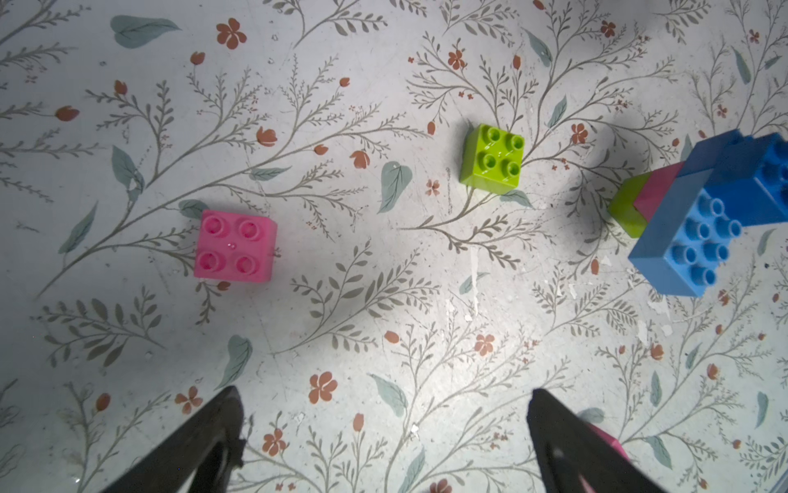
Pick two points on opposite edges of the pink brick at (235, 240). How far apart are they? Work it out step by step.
True span ≈ 3.1 cm
Edge pixels: (231, 280), (239, 214)
Span in the image = sqrt((239 - 231)^2 + (280 - 214)^2) = 66 px
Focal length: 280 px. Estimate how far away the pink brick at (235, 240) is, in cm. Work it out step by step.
Depth = focal length * true span / span in the image = 280 * 3.1 / 66 = 13.2 cm
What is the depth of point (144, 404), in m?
0.142
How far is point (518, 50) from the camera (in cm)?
20.4
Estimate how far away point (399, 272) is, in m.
0.174
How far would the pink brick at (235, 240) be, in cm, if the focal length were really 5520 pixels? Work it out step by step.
Depth = focal length * true span / span in the image = 5520 * 3.1 / 66 = 259.3 cm
